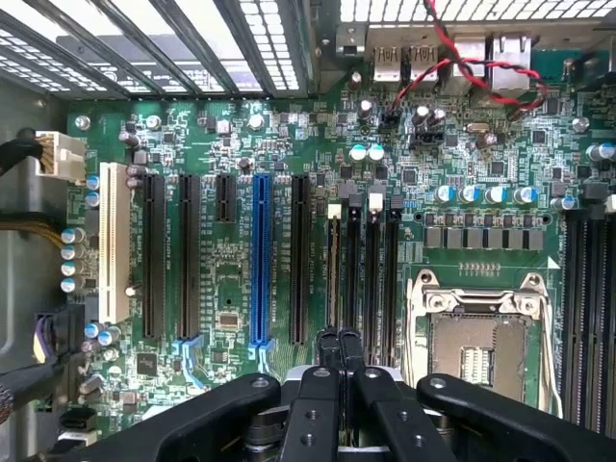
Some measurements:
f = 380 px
camera depth of the spot at pixel column 461, row 71 (inches)	6.8
camera depth of the spot at pixel column 393, row 216 (inches)	7.5
camera depth of the spot at pixel column 95, row 249 (inches)	8.5
camera depth of the spot at pixel column 428, row 149 (inches)	7.9
camera depth of the spot at pixel column 205, row 144 (inches)	8.3
camera depth of the spot at pixel column 383, row 239 (inches)	8.0
sensor-to-spot at pixel column 53, row 303 distance (inches)	8.3
